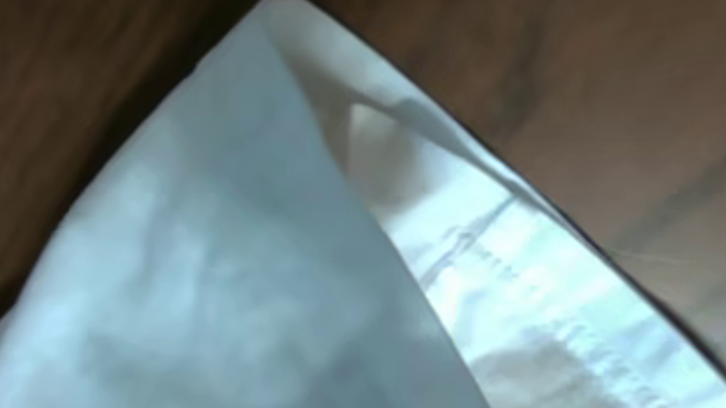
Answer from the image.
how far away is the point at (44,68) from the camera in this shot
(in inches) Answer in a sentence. Measured from the camera, the point at (44,68) is 6.7 in away.
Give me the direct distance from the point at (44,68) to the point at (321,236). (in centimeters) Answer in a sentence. The actual distance between the point at (44,68) and the point at (321,236) is close to 6.9 cm.
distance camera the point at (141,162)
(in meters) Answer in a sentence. From the lens, the point at (141,162) is about 0.169 m away.
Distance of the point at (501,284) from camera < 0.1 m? no
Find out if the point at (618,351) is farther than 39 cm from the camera no
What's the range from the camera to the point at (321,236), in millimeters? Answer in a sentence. From the lens, the point at (321,236) is about 165 mm away.
